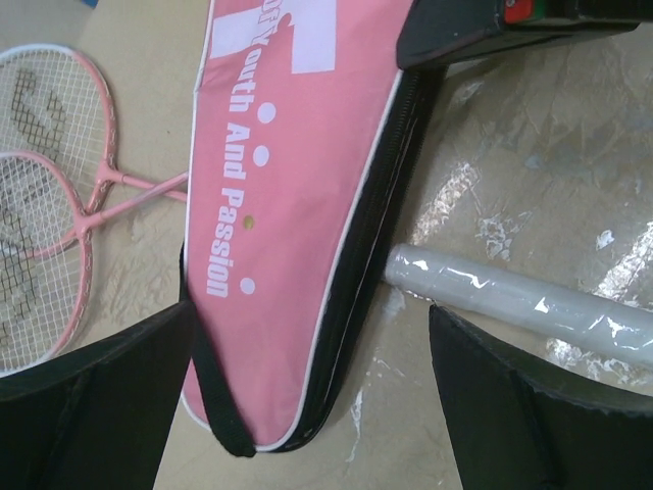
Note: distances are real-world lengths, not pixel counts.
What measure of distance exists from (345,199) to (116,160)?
232 mm

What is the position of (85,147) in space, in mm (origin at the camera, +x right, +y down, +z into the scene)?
(-214, -87, 340)

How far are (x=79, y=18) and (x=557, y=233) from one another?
430 millimetres

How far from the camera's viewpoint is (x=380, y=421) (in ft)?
0.785

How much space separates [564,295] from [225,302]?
0.184 metres

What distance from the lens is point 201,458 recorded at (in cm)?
28.7

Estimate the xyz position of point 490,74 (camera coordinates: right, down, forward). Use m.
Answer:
(0.089, -0.099, 0.224)

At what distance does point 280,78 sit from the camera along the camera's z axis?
222mm

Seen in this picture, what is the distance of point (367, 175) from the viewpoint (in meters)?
0.199

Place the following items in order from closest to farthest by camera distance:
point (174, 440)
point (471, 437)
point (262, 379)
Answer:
1. point (471, 437)
2. point (262, 379)
3. point (174, 440)

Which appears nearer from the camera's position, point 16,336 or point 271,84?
point 271,84

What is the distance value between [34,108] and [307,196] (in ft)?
1.076

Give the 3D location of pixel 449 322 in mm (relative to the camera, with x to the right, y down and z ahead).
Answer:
(38, 24, 128)

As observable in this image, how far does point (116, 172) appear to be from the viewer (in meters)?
0.318

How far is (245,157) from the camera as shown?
0.234 m

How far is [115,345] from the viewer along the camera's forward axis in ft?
0.321

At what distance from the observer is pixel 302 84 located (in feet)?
0.707

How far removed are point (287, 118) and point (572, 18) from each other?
0.147 metres

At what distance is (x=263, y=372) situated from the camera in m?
0.230

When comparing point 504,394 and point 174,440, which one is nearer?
point 504,394

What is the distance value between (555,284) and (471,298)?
4.1 cm

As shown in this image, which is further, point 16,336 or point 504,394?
point 16,336

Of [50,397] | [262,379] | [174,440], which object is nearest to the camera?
[50,397]
